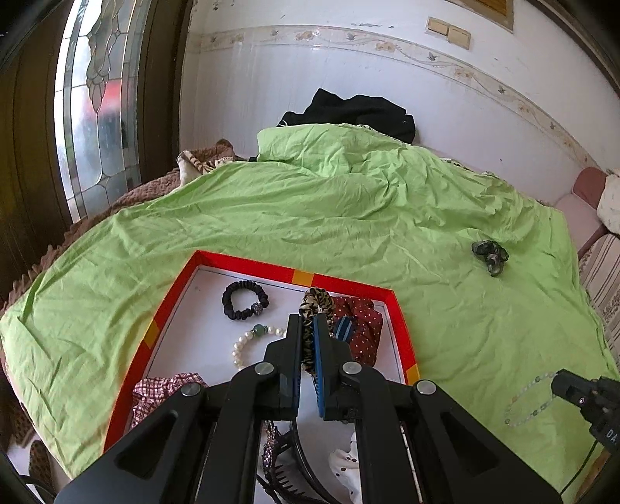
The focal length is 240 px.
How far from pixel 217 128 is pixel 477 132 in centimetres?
107.8

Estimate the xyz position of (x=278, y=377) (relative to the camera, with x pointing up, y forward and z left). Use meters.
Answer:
(-0.042, 0.077, 0.011)

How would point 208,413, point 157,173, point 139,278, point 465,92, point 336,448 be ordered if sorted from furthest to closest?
point 157,173 → point 465,92 → point 139,278 → point 336,448 → point 208,413

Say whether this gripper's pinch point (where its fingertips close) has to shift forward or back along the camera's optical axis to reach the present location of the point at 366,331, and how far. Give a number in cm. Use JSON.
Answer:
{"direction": "forward", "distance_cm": 10.5}

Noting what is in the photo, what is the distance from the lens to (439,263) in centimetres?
42.6

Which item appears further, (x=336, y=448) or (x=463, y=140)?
(x=463, y=140)

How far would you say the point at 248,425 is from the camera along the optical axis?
2.08 inches

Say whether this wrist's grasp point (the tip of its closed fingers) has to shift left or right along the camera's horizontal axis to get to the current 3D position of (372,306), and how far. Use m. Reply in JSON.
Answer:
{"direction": "right", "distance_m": 0.080}

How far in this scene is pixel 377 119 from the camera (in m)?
0.602

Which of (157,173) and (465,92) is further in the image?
(157,173)

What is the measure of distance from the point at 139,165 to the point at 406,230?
0.985 m

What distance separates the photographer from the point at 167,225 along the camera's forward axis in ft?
1.137

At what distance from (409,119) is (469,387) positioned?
758mm

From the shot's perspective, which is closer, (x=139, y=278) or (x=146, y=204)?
(x=139, y=278)

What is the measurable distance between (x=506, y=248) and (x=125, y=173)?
51.52 inches

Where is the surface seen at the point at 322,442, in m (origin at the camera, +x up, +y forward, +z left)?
(-0.156, 0.159, -0.013)

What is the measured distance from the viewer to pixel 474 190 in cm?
50.1

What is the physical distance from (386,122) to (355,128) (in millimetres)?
132

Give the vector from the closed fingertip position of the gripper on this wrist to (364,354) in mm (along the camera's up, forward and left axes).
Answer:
(-57, 82, -54)

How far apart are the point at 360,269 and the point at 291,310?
14.5 centimetres

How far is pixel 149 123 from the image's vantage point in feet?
2.248

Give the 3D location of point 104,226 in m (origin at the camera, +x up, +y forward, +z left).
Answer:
(0.058, 0.299, 0.355)

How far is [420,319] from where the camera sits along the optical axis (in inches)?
12.04

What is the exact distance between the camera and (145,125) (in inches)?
26.35

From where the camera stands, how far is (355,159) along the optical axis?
56.9 cm

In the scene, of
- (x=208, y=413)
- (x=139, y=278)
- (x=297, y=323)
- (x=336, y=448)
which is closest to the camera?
(x=208, y=413)

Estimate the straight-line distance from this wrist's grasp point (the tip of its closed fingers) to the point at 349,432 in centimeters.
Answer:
13.1
